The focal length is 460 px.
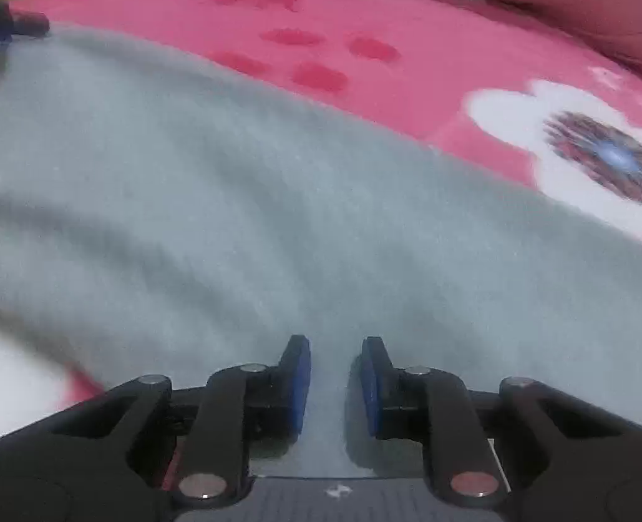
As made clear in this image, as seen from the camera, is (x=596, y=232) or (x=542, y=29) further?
(x=542, y=29)

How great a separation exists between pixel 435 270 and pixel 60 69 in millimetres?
248

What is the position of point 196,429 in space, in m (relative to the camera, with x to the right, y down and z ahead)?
(-0.022, 0.029, 0.075)

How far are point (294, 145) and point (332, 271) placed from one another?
3.31 inches

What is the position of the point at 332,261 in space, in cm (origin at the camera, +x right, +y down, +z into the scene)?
(0.4, 0.0, 16.3)

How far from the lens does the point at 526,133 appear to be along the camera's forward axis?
320mm

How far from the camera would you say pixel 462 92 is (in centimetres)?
35.1

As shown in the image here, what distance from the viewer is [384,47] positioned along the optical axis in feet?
1.281

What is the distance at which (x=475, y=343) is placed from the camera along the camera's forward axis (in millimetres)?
148

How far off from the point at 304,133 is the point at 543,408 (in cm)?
18.0

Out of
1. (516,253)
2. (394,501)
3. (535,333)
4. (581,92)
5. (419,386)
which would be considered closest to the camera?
(394,501)

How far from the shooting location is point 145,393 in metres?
0.087

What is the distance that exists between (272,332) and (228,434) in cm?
6.9

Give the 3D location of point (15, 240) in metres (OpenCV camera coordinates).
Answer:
(-0.126, -0.007, 0.162)

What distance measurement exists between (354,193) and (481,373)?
0.283ft

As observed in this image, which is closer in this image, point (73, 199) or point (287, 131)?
point (73, 199)

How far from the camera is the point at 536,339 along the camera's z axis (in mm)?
156

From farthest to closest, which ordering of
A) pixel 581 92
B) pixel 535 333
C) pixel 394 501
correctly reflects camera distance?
1. pixel 581 92
2. pixel 535 333
3. pixel 394 501

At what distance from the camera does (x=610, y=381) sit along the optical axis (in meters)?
0.145

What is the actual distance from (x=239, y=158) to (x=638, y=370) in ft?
0.657

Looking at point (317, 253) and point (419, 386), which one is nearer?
point (419, 386)

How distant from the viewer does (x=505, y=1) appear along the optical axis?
0.548 meters

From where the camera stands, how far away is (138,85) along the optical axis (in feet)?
0.780
